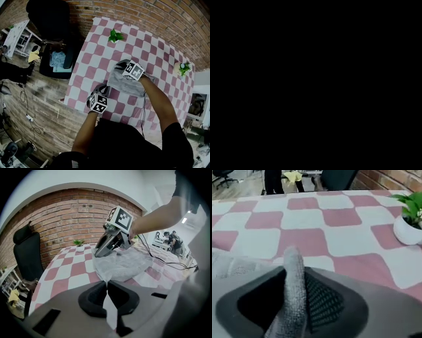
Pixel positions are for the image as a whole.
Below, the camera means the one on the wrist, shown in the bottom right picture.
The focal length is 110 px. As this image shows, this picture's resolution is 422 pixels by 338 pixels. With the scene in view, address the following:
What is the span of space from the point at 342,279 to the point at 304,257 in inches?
3.87

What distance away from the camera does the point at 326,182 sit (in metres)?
0.716

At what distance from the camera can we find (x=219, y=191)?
1868 mm

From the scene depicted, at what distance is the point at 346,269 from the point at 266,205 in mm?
254

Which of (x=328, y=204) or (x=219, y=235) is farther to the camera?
(x=328, y=204)

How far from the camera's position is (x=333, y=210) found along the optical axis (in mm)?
259

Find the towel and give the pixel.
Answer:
(217,264)

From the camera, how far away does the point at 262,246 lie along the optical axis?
0.622ft

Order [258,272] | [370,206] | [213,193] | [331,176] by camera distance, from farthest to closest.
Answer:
[213,193] → [331,176] → [370,206] → [258,272]

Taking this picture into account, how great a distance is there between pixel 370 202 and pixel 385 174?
1.176 feet

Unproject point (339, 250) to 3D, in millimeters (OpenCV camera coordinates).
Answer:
(37, -5, 194)

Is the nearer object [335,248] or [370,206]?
[335,248]

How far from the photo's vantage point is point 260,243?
0.631 ft

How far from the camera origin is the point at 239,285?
0.233 feet

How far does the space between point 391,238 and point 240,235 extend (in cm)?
30.1

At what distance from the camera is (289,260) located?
11.4 cm

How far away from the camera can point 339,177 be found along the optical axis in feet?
1.905

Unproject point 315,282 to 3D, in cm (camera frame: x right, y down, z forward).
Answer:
(-0.1, 2.3, 9.7)
